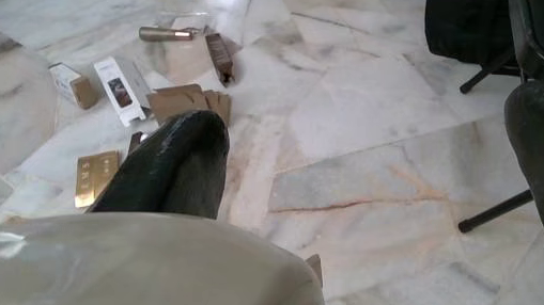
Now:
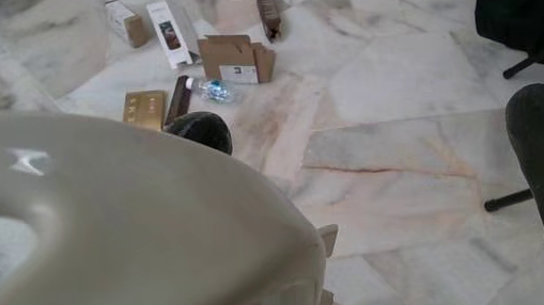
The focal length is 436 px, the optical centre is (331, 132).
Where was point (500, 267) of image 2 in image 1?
[482, 289]
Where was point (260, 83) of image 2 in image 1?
hidden
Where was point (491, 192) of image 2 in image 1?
[463, 212]
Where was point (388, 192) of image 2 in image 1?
[360, 226]
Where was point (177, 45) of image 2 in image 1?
[129, 101]
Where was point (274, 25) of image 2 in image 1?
[226, 69]
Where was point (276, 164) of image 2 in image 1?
[241, 213]
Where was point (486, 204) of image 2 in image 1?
[460, 225]
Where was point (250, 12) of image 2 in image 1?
[202, 58]
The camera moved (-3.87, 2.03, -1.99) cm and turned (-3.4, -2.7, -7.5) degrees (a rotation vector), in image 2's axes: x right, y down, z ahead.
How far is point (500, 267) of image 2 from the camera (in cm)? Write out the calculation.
Same point in image 1: (482, 289)
Lens distortion: small
Without the rotation = (482, 289) rotated by (3.4, 2.7, 7.5) degrees = (482, 282)
Shift in x = 482 − 500 = -18 px
Pixels from centre = 482 − 331 = 151 px
Depth = (focal length × move right − pixels from centre × move ahead) ÷ shift = (436 × (-3.87) − 151 × (-1.99)) ÷ (-18) = (-1687.32 − (-300.49)) ÷ (-18) = -1386.83 ÷ (-18) = 77.0 cm
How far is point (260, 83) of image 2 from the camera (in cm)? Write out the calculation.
Same point in image 1: hidden, so can't triangulate
Estimated depth ≈ 105.5 cm
